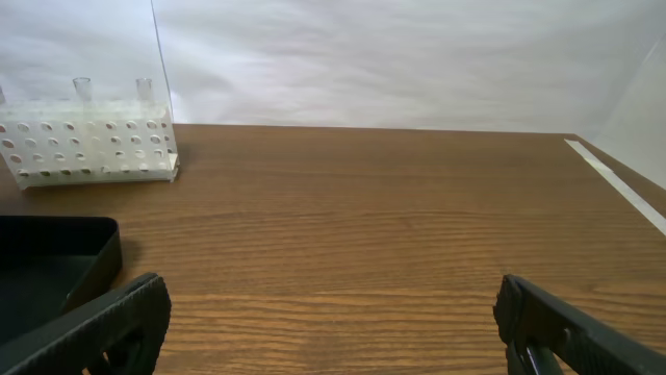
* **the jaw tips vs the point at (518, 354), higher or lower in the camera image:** Higher.
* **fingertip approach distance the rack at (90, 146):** 0.28 m.
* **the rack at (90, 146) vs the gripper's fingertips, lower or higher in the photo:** Higher.
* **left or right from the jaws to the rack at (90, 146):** Left.
